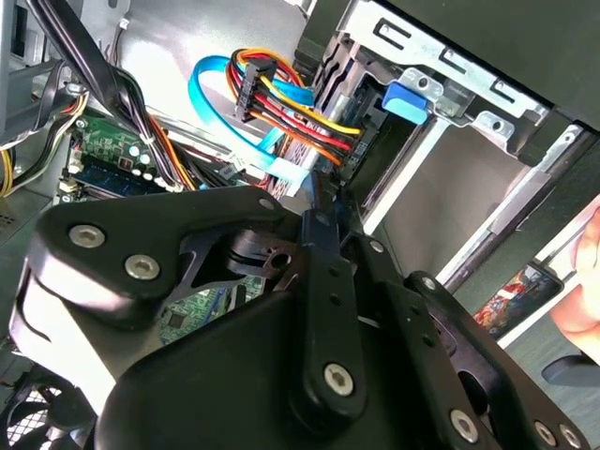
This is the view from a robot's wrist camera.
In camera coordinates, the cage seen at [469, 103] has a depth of 6 in.
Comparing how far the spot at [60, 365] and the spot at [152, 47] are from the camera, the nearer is the spot at [60, 365].
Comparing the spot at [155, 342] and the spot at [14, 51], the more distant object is the spot at [14, 51].
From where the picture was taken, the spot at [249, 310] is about 3 in away.
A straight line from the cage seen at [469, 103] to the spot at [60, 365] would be 6 in long.
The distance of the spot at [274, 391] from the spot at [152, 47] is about 11 in.
